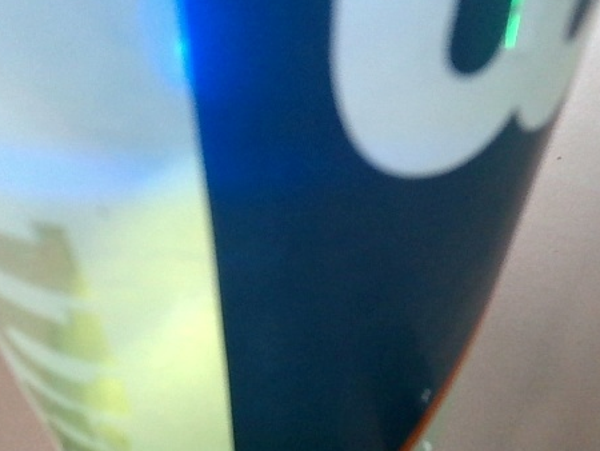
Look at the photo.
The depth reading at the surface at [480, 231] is 6.7 cm.
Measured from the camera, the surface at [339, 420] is 6.7 cm away.
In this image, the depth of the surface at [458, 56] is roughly 5.2 cm.
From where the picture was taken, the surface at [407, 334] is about 6.7 cm away.
